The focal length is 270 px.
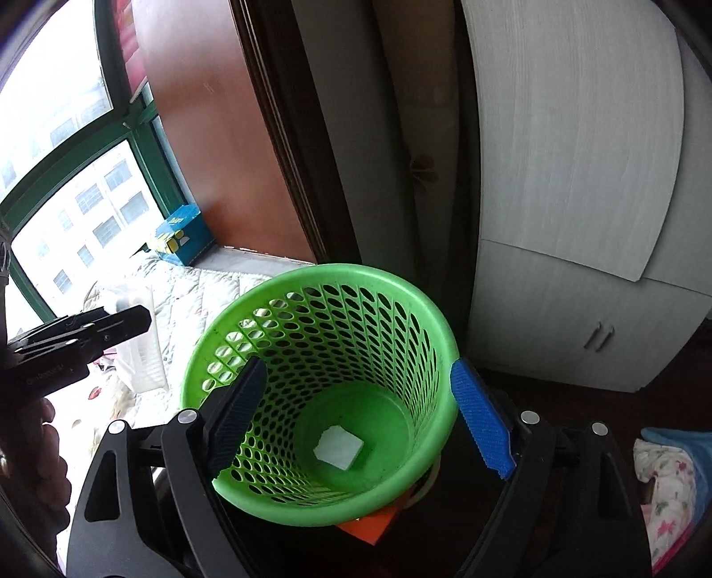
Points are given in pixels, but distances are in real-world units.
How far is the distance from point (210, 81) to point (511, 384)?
1.04 m

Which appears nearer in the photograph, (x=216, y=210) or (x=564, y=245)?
(x=564, y=245)

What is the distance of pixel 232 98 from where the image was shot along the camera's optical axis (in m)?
0.26

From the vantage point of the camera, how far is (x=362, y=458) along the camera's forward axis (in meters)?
0.35

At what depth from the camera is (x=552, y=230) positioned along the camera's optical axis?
1.268 feet

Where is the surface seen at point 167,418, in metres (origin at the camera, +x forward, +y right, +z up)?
(0.256, -0.244, -0.166)

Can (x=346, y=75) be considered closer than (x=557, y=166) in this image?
No

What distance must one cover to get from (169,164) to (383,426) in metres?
0.99

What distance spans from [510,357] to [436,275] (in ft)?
1.06

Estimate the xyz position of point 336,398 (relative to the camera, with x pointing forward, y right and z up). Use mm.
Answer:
(433, -37, -185)

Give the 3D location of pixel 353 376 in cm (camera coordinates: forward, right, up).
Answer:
(43.3, -0.9, -14.5)

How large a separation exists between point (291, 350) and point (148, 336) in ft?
0.79

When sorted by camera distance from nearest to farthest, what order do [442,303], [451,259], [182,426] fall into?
[182,426] < [451,259] < [442,303]

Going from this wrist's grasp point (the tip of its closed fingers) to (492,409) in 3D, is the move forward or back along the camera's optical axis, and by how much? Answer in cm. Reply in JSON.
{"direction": "back", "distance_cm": 5.2}

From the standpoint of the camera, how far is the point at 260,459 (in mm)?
261

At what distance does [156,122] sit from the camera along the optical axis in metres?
0.60

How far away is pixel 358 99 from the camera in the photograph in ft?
1.27

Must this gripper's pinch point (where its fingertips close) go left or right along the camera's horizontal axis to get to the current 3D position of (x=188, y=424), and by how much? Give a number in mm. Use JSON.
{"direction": "left", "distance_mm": 53}

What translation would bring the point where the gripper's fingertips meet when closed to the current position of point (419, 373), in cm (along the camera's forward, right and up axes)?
(16.7, 6.8, -6.1)

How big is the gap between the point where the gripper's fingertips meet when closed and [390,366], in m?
0.25

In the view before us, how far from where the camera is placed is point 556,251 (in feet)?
1.34

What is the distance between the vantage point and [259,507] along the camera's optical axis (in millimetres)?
138

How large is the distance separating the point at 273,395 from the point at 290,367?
0.163ft

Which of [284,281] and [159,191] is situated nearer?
[284,281]

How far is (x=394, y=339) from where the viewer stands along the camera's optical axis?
1.054 ft

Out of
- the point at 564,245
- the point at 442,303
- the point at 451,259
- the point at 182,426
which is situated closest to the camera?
the point at 182,426

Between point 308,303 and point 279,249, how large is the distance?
0.15 meters
